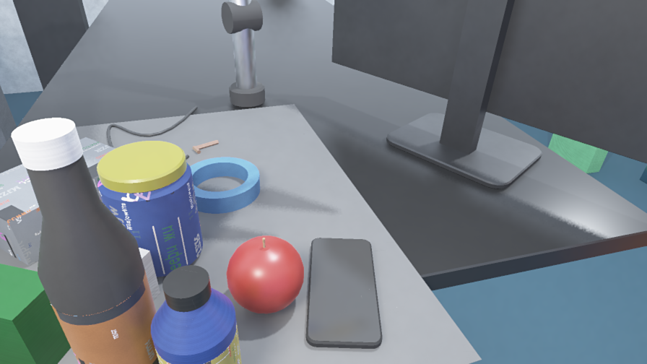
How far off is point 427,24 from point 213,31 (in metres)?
0.864

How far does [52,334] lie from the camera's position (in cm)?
35.4

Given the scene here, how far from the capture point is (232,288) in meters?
0.390

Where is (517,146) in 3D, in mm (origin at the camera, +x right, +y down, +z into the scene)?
(328, -60, 715)

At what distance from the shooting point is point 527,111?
24.40 inches

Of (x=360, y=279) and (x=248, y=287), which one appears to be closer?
(x=248, y=287)

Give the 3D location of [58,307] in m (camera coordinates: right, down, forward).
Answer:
(-0.167, 0.079, 0.267)

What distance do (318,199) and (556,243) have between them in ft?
0.999

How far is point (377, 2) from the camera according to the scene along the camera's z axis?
2.391 feet

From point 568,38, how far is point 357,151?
0.332 m

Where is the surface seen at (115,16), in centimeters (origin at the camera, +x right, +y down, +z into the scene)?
(-71.9, -57.0, 146.0)

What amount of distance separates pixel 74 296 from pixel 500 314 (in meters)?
1.533

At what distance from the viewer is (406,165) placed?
670mm

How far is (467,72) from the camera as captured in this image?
2.080 feet

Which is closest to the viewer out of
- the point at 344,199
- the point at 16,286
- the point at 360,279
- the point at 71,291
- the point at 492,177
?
the point at 71,291

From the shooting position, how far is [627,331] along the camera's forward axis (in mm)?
1466

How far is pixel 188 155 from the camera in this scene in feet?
2.180

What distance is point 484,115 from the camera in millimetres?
663

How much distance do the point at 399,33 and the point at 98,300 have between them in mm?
623

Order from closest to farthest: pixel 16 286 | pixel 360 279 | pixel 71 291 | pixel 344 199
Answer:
pixel 71 291 < pixel 16 286 < pixel 360 279 < pixel 344 199

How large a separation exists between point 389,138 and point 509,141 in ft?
0.683

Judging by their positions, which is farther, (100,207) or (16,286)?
(16,286)
